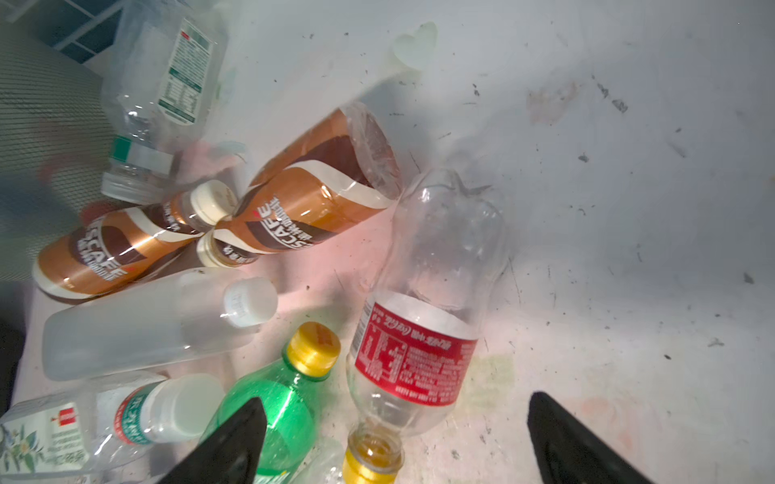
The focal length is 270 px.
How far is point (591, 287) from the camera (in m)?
0.151
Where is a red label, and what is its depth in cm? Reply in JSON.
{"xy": [413, 360], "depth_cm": 11.9}
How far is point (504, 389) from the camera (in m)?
0.161
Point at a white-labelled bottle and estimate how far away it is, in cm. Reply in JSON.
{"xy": [192, 315], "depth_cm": 17.8}
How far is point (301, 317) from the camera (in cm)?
21.1
